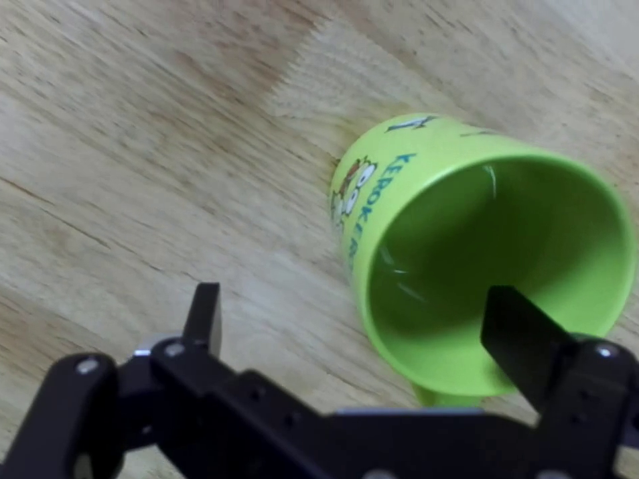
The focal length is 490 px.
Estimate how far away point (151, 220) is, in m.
0.25
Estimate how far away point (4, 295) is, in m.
0.27
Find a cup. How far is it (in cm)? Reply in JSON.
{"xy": [474, 248], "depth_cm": 23.7}
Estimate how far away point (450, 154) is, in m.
0.15
